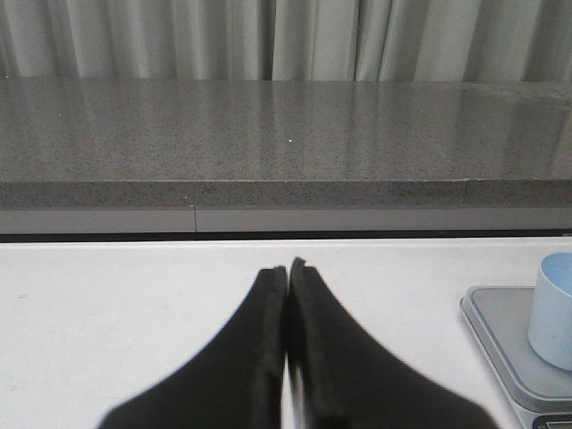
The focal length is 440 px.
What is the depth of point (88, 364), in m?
0.427
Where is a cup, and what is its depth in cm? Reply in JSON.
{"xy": [550, 317], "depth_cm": 37.2}
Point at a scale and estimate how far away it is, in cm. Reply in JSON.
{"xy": [537, 388], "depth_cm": 36.5}
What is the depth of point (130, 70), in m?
1.143
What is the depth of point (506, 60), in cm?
119.0
